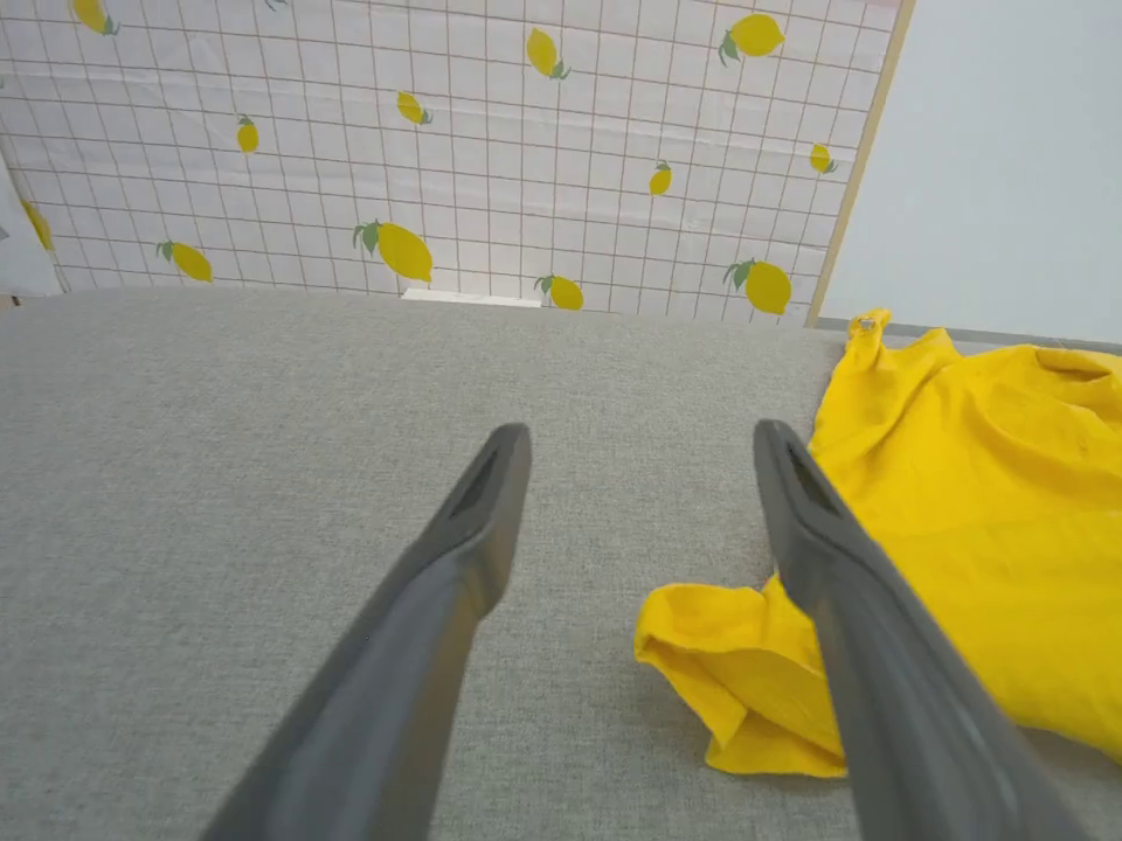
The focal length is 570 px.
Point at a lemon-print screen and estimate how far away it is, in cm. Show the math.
Pixel: (403, 153)
Edges: (5, 161), (858, 161)
Apparent span = 858 - 5 = 853 px
Actual span: about 124.9 cm
Distance from the camera = focal length * actual span / apparent span = 570 * 124.9 / 853 = 83.5 cm
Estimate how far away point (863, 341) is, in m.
0.384
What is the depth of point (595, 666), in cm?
19.1
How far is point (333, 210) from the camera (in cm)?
84.6
